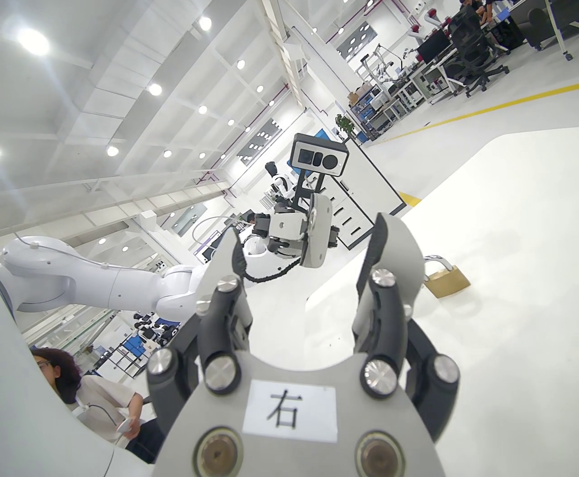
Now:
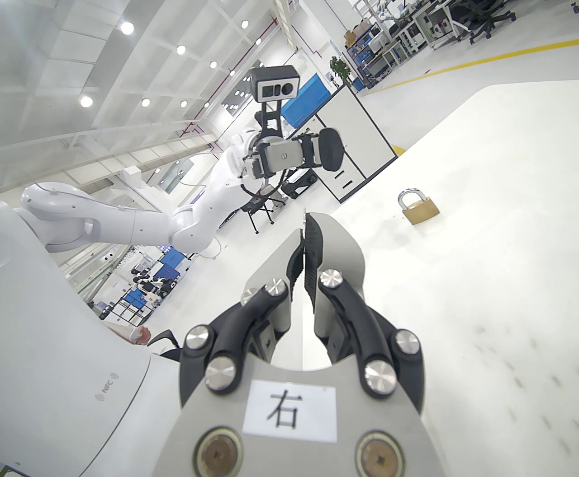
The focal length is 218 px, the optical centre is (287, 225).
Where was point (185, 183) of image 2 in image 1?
[197, 226]
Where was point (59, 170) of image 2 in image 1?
[79, 212]
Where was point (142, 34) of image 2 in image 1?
[169, 95]
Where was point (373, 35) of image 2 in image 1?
[374, 95]
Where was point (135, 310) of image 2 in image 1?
[132, 359]
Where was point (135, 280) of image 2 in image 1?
[136, 325]
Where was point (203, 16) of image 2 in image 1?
[223, 81]
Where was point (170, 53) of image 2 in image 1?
[193, 112]
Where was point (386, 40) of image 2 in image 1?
[386, 98]
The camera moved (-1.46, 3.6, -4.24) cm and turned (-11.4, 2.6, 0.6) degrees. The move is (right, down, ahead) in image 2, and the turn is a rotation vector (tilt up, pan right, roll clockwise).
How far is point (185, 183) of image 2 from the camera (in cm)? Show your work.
Match in image 1: (197, 226)
Lens distortion: small
With the camera's turn undone = (197, 226) rotated by (11.4, -2.6, -0.6) degrees = (183, 183)
Disparity in x = 183 - 185 = -2 px, too small to triangulate
Estimated depth ≈ 539.7 cm
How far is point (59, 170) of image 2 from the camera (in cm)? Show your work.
Match in image 1: (79, 212)
Lens distortion: too large to triangulate
Estimated depth ≈ 350.8 cm
